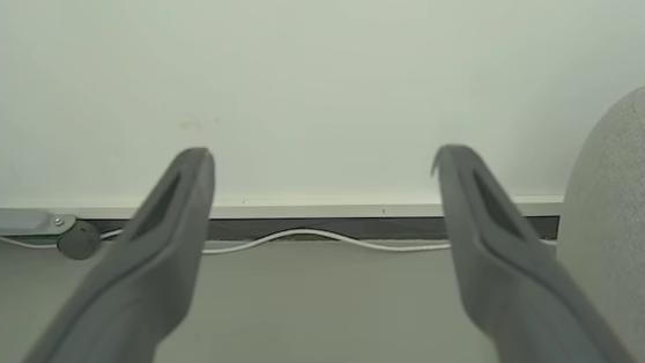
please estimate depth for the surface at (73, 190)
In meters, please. 0.810 meters.
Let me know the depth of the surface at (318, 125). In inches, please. 27.3 inches.
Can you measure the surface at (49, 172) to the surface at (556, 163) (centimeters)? 67.0 centimeters.
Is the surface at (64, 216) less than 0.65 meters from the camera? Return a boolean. False
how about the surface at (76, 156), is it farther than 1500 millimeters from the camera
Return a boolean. False
